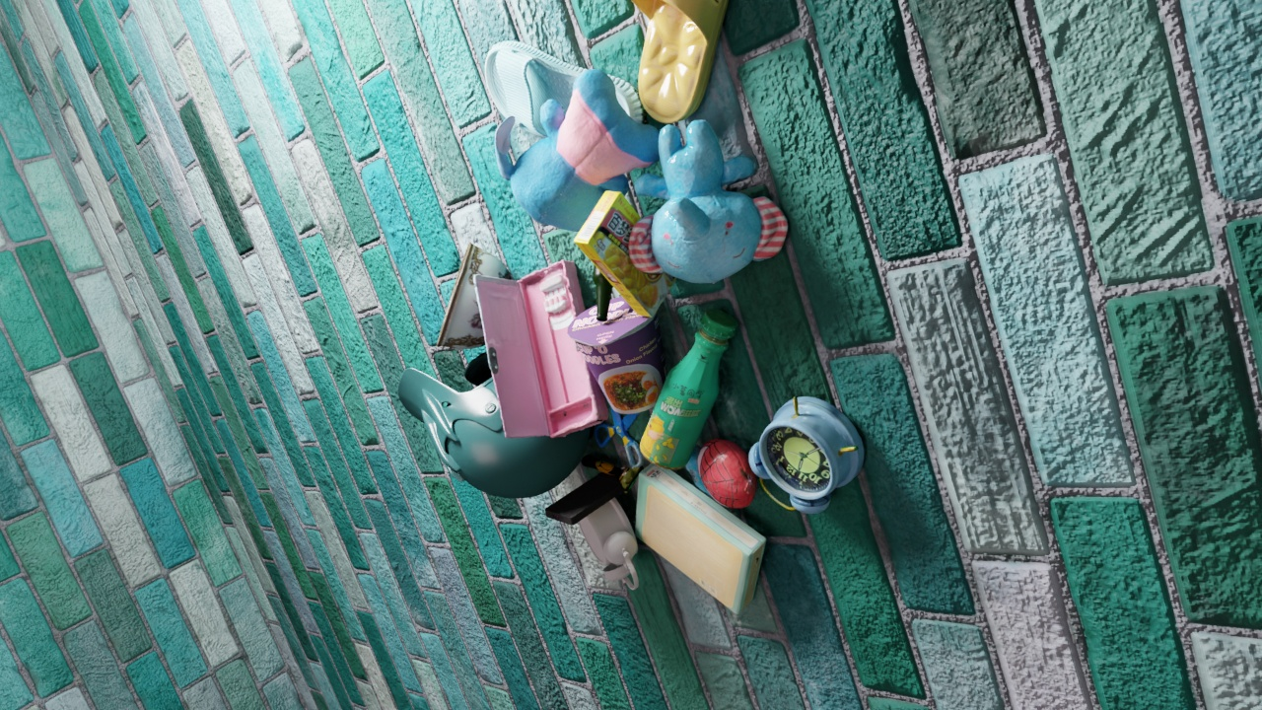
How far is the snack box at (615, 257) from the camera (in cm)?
106.7
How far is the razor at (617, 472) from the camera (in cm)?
132.9
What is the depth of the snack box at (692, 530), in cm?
123.9
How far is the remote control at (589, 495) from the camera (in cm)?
130.8
